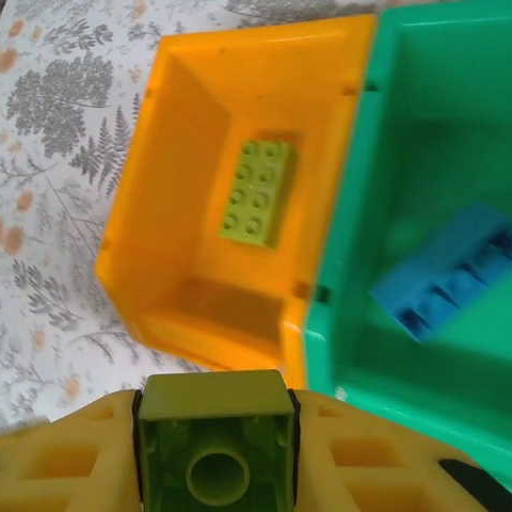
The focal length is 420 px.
- If you pan a magnifier upward starting at the photo's bottom edge, which of the lime green lego at (213, 400) or the blue lego at (447, 272) does it pass over first?
[A] the lime green lego
[B] the blue lego
- [A] the lime green lego
- First claim: the lime green lego at (213, 400) is not nearer the camera than the blue lego at (447, 272). Second claim: the blue lego at (447, 272) is not nearer the camera than the lime green lego at (213, 400). Which is mistaken, the second claim or the first claim?
[A] the second claim
[B] the first claim
- [B] the first claim
- Sorting items by how far they are from the camera, farthest first, does the blue lego at (447, 272) come after the lime green lego at (213, 400)?
[A] yes
[B] no
- [B] no
- Suppose the picture is drawn on a screen starting at its bottom row. Which shows up first, the lime green lego at (213, 400) or the blue lego at (447, 272)?
[A] the lime green lego
[B] the blue lego
- [A] the lime green lego
- The arm must reach the blue lego at (447, 272), starting from the lime green lego at (213, 400); which direction across the image is that, right or left?
[A] right
[B] left
- [A] right
